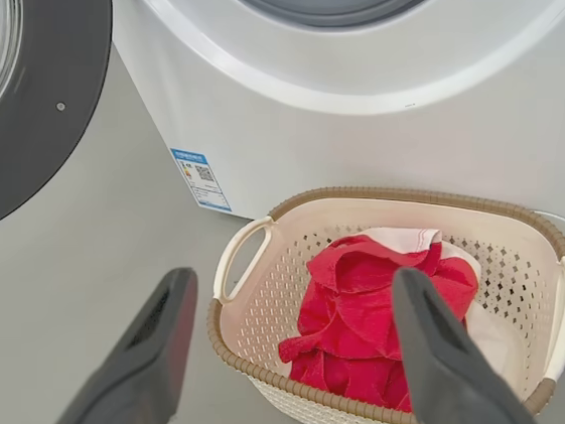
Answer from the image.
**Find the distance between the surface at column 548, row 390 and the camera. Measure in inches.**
12.5 in

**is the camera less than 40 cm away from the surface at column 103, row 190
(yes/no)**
no

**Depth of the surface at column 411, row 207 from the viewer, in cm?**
50.1 cm

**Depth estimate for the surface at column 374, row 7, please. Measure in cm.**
42.5 cm

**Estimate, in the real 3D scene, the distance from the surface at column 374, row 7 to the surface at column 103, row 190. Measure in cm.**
67.0 cm

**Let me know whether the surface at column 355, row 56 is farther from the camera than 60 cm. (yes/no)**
no

